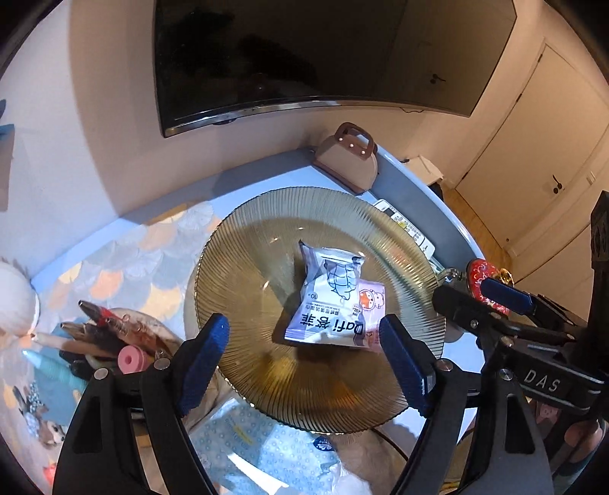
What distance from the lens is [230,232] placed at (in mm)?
228

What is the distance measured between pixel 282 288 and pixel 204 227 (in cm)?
13.5

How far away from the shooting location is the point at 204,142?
291mm

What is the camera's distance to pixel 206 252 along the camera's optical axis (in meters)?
0.19

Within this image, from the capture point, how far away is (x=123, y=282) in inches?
8.90

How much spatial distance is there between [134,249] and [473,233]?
7.317 feet

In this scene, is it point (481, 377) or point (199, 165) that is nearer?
point (481, 377)

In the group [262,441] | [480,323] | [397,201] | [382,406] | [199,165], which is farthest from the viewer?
[397,201]

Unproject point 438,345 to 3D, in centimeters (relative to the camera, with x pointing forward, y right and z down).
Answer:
(20.5, 14.5, 9.8)

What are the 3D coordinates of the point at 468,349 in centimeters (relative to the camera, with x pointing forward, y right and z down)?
(27.9, 26.4, 15.1)

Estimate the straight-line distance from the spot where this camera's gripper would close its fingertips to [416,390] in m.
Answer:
0.08

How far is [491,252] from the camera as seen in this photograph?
159.5 cm

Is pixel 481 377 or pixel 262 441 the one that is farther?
pixel 262 441

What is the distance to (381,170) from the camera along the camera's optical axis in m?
0.37

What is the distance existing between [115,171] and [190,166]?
11.8cm

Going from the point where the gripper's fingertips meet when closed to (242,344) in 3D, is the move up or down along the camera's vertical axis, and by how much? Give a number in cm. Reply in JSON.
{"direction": "down", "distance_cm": 5.3}

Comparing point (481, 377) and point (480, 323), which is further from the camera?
point (480, 323)

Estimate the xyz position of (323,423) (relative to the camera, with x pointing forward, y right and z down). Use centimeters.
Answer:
(15.4, 1.7, 13.8)

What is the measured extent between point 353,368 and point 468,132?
166.9 centimetres

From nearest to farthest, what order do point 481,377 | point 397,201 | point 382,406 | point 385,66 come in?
point 481,377
point 382,406
point 385,66
point 397,201

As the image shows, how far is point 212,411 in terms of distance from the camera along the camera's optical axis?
0.477 feet

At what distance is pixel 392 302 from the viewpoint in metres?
0.28

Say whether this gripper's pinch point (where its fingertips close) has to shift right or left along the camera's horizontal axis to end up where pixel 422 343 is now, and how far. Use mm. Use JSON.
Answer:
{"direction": "right", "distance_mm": 50}

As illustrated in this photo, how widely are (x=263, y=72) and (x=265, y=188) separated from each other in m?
0.20

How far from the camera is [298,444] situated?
0.16 meters

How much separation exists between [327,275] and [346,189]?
20.8 centimetres

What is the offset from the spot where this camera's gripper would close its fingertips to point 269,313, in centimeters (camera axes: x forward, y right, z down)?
(12.1, -3.6, 3.2)
